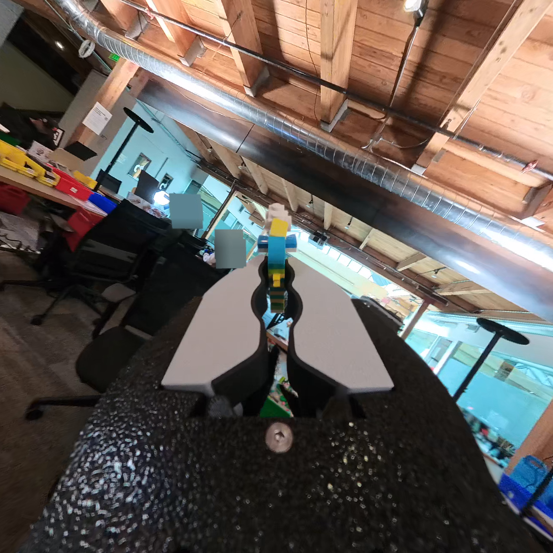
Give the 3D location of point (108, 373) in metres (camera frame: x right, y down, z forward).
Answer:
(-0.709, 0.408, 0.976)

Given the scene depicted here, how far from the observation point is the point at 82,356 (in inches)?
38.54

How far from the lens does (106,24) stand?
3.795 m

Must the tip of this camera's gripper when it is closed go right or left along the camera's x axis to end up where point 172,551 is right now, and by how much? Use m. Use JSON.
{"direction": "left", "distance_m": 0.016}

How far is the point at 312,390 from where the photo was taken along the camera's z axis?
7.1 cm

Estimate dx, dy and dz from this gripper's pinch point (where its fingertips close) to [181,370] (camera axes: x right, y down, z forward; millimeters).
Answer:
(-28, 36, -77)

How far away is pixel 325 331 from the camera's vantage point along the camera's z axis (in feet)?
0.263

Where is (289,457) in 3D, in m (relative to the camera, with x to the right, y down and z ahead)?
(0.003, 0.036, 0.047)

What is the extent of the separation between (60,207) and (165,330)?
263.0 cm

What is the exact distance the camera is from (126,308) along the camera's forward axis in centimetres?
246.4

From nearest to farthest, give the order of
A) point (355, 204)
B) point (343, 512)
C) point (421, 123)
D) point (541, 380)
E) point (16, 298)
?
point (343, 512), point (16, 298), point (421, 123), point (355, 204), point (541, 380)

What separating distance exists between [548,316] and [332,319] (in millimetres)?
3863

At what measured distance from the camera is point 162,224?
187.9cm

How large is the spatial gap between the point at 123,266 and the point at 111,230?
0.377 m

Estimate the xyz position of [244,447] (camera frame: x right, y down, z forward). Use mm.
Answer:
(-7, 35, 48)

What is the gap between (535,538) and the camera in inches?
50.09

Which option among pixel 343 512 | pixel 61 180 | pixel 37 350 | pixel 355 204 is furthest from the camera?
pixel 355 204

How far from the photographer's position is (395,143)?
2823 millimetres

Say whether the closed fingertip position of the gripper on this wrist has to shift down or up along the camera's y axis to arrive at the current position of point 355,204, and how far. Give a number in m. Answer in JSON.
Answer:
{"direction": "up", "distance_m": 0.934}

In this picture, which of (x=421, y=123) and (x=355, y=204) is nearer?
(x=421, y=123)

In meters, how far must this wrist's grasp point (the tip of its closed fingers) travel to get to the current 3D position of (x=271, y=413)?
0.718

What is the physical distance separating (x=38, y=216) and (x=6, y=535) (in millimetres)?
3912

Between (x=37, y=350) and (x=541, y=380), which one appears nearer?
(x=37, y=350)

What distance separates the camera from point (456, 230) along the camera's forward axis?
2.786 metres

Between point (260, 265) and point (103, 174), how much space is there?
13.846 feet

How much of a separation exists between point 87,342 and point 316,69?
361.6 cm

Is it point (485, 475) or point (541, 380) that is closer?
point (485, 475)
